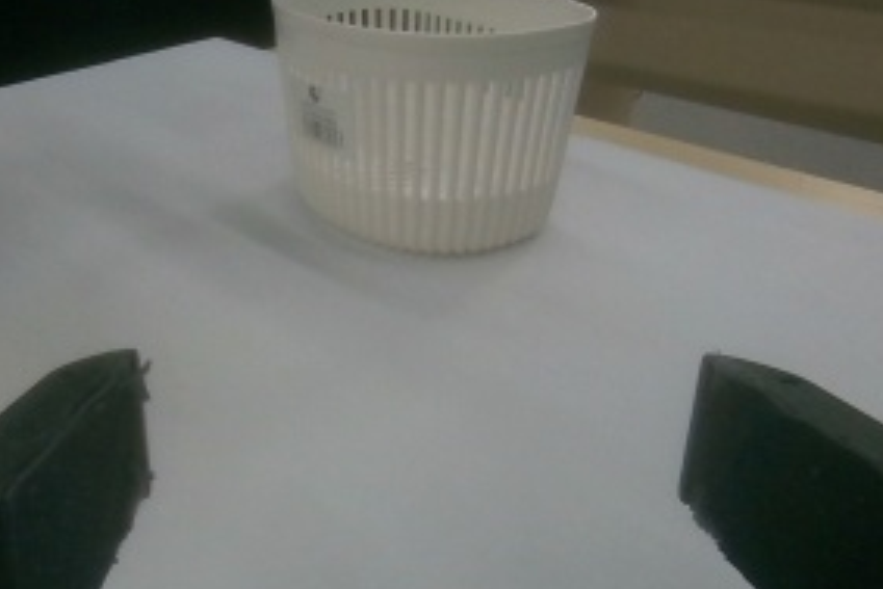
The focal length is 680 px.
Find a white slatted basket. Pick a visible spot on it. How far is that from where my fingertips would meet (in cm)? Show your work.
Where the fingertips would meet: pixel (405, 378), depth ≈ 11.2 cm
White slatted basket: pixel (432, 104), depth ≈ 28.3 cm
Ahead = object depth − fingertip depth = 28.3 − 11.2 = 17.1 cm
Right of the fingertips ≈ 2.5 cm
Down from the fingertips ≈ -10.5 cm
Distance = √(ahead² + right² + down²) = √(17.1² + 2.5² + (-10.5)²) = 20.2 cm
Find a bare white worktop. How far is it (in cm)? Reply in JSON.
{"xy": [363, 434], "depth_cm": 23.3}
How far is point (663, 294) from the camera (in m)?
0.300
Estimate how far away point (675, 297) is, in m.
0.299
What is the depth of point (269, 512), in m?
0.206
